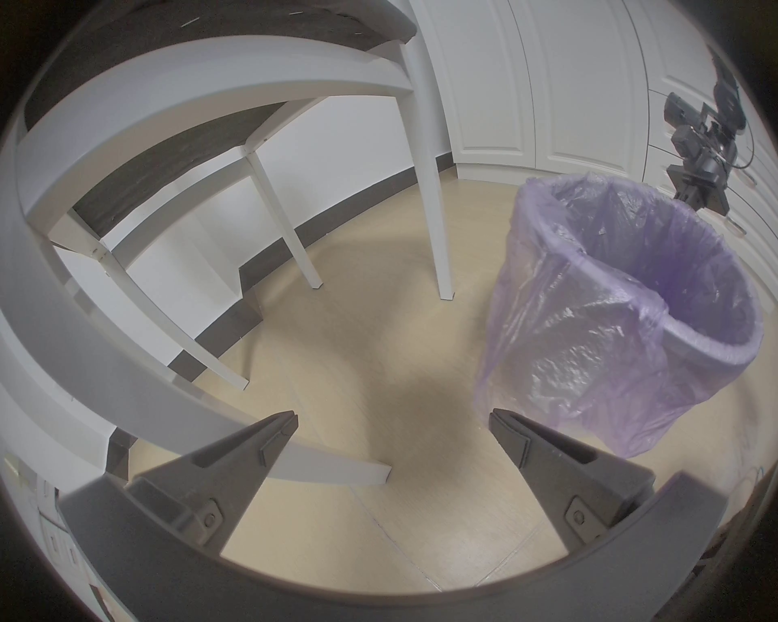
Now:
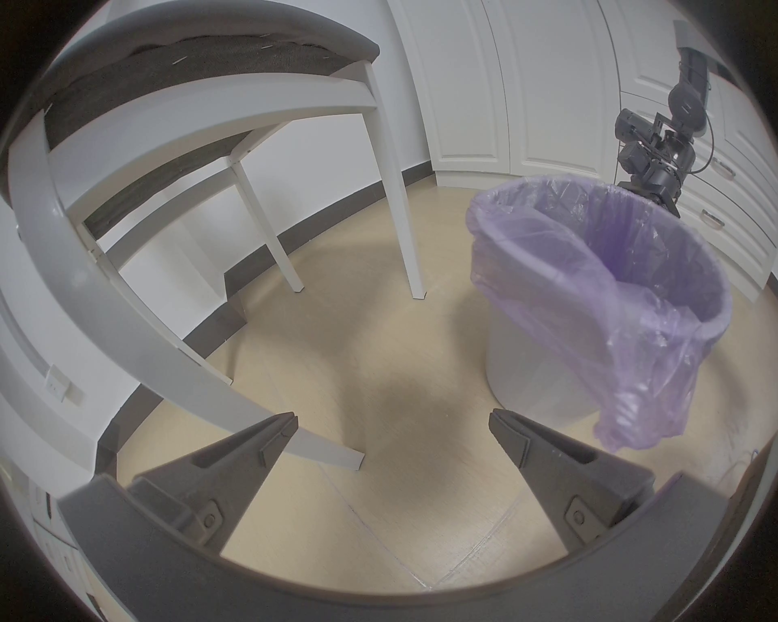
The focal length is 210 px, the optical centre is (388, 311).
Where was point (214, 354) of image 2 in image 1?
[229, 352]
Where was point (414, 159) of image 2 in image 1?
[436, 149]
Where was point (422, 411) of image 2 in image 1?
[452, 422]
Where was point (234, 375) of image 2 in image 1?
[249, 376]
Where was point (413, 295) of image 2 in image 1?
[441, 295]
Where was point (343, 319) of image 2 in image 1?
[365, 319]
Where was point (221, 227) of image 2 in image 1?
[236, 220]
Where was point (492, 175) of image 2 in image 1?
[517, 169]
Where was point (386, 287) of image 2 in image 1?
[411, 285]
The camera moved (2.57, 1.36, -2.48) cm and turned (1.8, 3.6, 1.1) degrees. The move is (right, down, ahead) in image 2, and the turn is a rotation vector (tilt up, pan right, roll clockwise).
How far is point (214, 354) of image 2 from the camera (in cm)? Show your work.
In image 1: (229, 352)
Lens distortion: too large to triangulate
Depth by eye ≈ 50.0 cm
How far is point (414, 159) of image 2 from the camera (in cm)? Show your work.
In image 1: (436, 149)
Lens distortion: too large to triangulate
Depth by eye ≈ 107.3 cm
